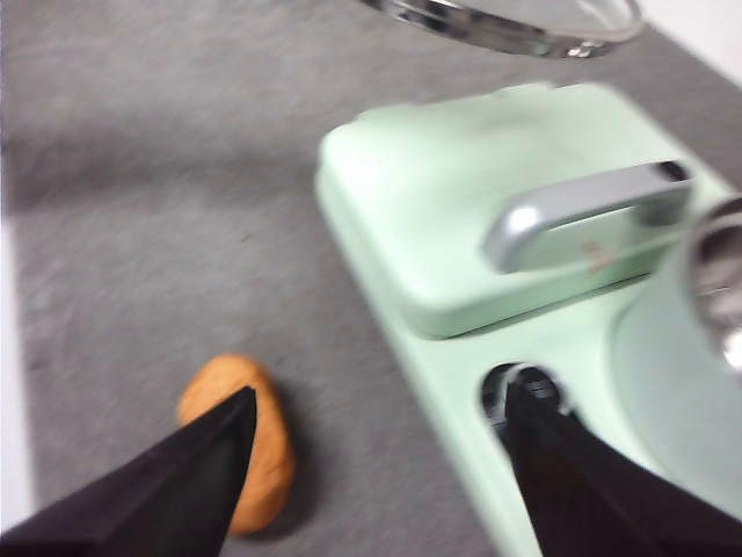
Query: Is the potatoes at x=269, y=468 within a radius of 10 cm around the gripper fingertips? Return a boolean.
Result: False
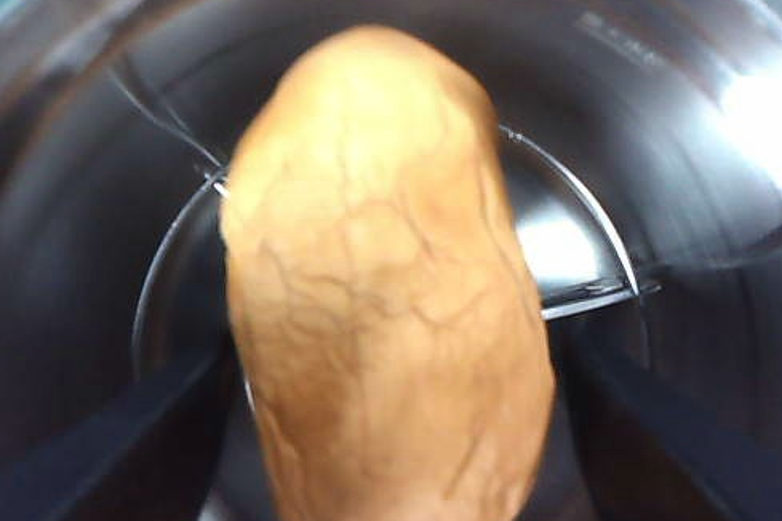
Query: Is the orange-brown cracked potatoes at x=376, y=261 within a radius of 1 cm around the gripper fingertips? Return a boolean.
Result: False
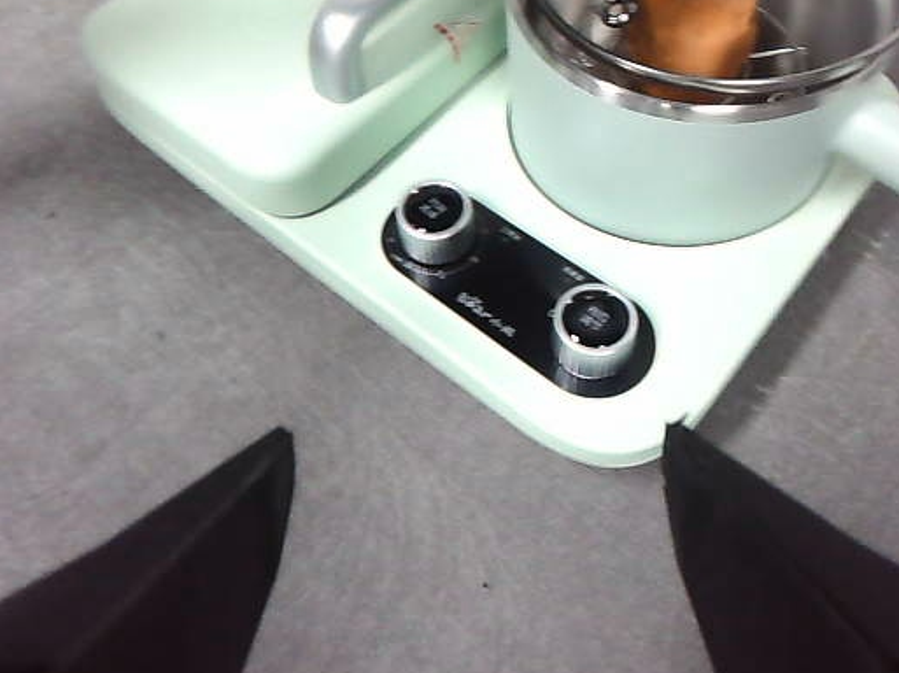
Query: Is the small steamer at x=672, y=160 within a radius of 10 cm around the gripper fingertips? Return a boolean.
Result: False
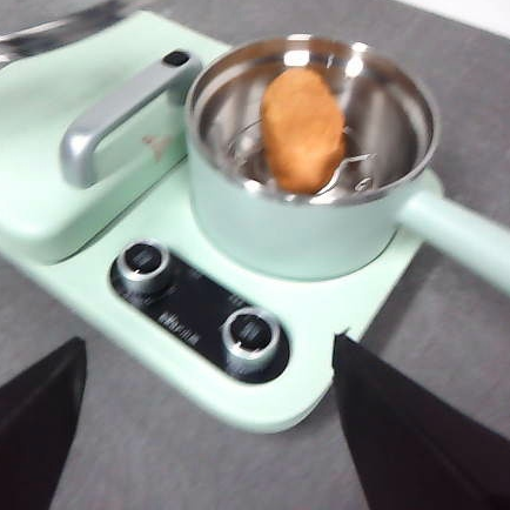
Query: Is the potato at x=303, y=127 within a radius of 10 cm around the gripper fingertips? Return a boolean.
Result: False
